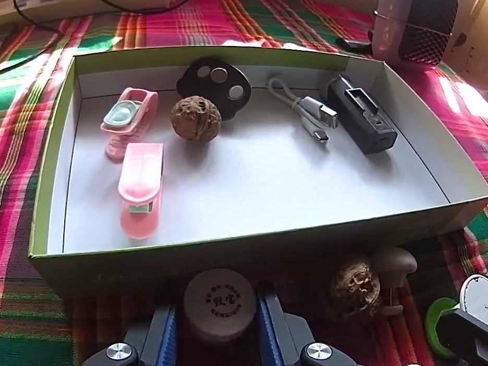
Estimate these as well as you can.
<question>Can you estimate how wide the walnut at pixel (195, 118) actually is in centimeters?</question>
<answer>2.7 centimetres.</answer>
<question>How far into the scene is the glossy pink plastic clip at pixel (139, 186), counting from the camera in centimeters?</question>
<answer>12.7 centimetres.</answer>
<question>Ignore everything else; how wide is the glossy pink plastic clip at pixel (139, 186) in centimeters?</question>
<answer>1.7 centimetres.</answer>
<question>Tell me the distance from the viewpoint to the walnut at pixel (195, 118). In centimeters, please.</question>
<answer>16.3 centimetres.</answer>
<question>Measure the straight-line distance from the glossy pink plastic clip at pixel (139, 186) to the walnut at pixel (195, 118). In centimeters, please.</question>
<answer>5.6 centimetres.</answer>
